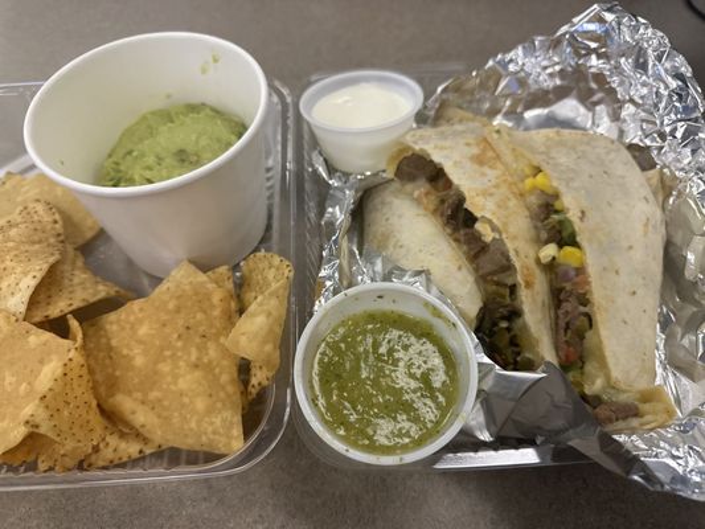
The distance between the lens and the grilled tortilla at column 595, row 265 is 33.2 cm.
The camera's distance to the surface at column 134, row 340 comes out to 33.0 cm.
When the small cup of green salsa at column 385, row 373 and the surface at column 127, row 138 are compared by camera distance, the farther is the surface at column 127, row 138.
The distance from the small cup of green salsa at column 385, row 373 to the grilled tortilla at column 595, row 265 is 9.3 cm.
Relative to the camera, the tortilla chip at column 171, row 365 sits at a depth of 32.7 cm.
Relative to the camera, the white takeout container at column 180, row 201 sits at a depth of 32.4 cm.
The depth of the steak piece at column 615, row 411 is 32.6 cm.
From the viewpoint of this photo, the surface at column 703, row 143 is 37.5 cm away.
